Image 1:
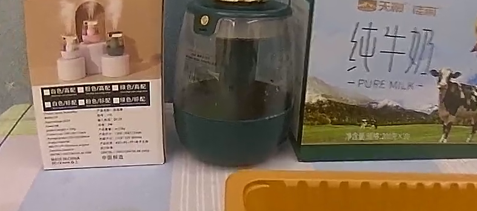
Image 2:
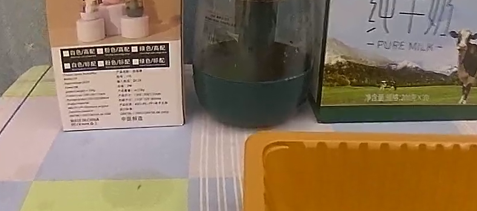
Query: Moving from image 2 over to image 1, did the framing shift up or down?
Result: up
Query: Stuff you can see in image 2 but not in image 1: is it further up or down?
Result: down
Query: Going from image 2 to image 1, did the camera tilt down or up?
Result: up
